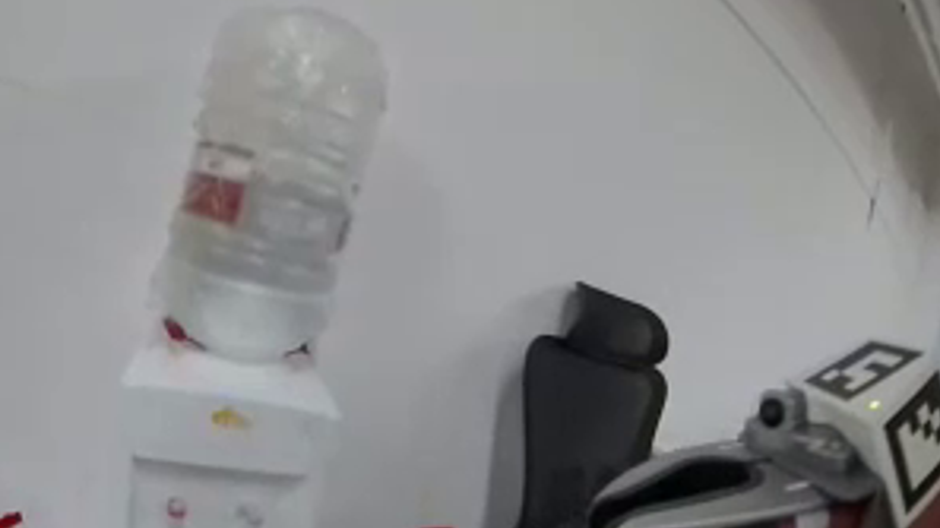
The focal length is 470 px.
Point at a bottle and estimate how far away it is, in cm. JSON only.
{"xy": [299, 83], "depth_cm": 56.1}
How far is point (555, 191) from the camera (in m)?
1.060
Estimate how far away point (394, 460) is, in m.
1.035
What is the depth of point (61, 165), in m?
0.658
